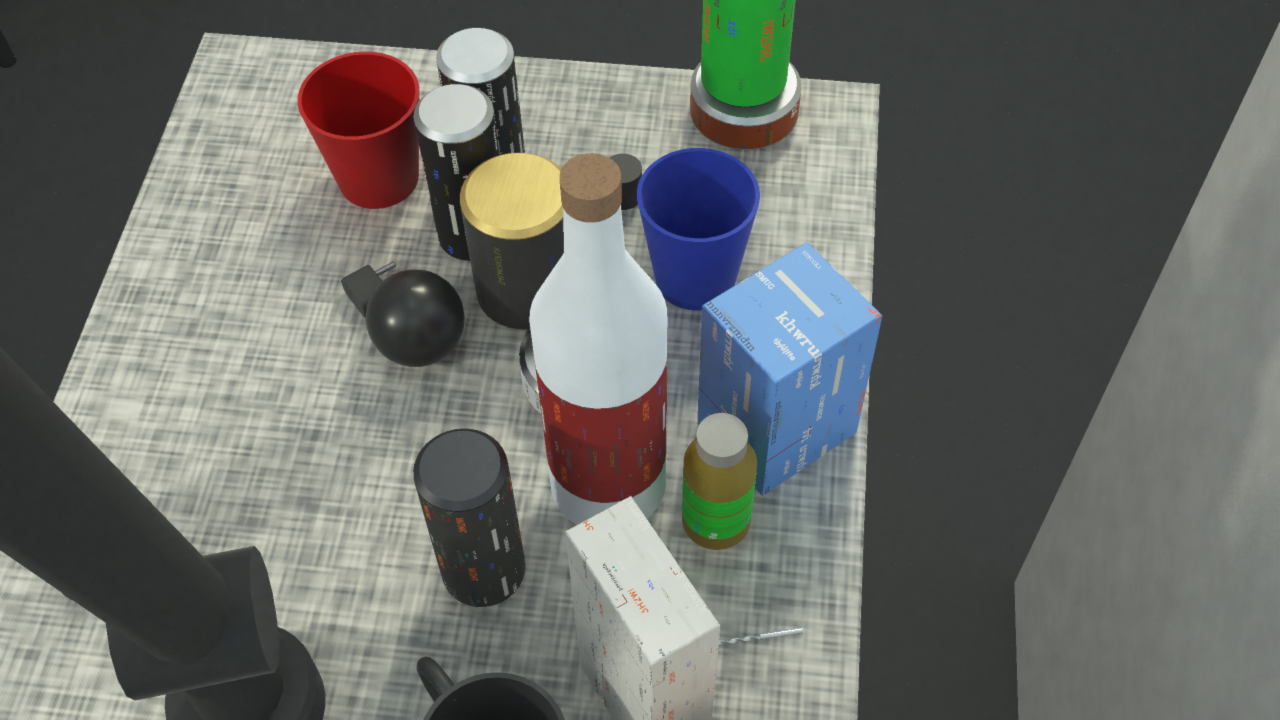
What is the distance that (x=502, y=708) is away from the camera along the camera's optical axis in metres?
0.828

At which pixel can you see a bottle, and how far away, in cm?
[718,483], 85.4 cm

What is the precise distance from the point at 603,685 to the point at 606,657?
0.056 m

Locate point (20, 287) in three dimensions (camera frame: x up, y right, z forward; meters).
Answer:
(0.108, -0.923, 2.146)

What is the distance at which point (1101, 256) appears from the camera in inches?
84.88

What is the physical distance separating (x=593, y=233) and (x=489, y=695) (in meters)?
0.277

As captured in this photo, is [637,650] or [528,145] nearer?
[637,650]

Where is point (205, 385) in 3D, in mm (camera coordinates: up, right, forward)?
(-18, -300, 993)

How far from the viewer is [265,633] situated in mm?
747

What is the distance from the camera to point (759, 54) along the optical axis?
1037 millimetres

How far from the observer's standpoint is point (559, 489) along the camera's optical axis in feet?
2.981

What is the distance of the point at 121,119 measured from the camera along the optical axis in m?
2.335

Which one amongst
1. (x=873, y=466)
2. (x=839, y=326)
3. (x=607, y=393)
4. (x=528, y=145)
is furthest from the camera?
(x=873, y=466)

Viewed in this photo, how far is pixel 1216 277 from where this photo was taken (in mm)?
1156

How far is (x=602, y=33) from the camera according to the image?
2.434m

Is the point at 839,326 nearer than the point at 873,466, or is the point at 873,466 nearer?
the point at 839,326

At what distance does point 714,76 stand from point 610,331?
14.67 inches

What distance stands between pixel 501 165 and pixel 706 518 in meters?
0.272
